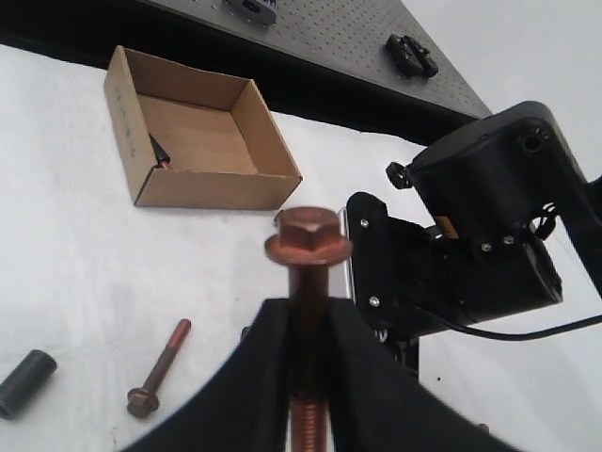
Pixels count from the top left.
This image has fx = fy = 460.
[request] Which is the closer of the two, the rusty copper bolt @ column 143, row 400 or the cardboard box?
[reply] rusty copper bolt
[request] Would you say the cardboard box is wider than 10 cm?
[reply] yes
